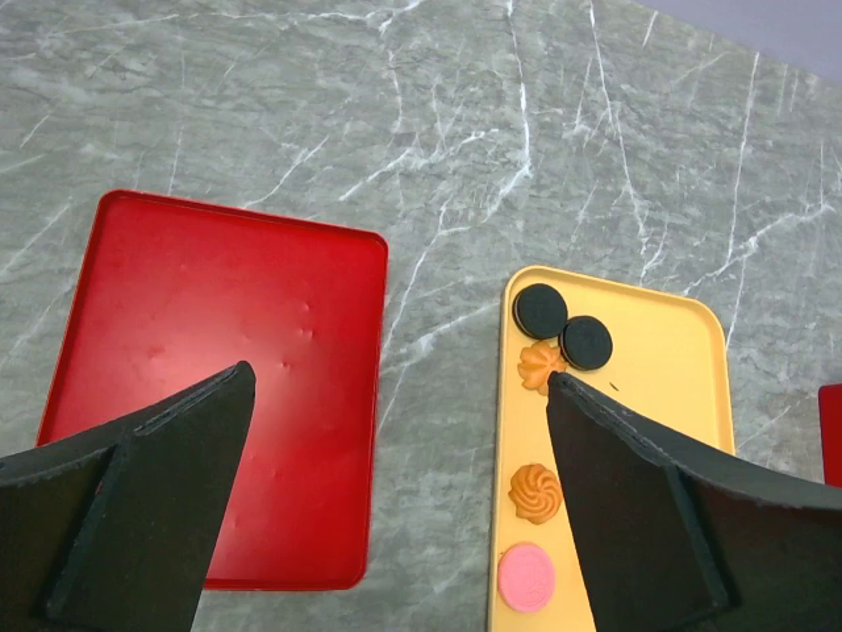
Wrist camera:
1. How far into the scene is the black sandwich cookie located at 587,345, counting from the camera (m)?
Approximately 0.418 m
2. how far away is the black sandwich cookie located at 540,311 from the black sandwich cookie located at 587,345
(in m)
Approximately 0.049 m
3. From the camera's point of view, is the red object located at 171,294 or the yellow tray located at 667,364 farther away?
The yellow tray
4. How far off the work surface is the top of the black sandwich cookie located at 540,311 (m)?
Approximately 0.015 m
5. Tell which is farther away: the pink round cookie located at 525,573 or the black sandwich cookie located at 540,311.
The black sandwich cookie
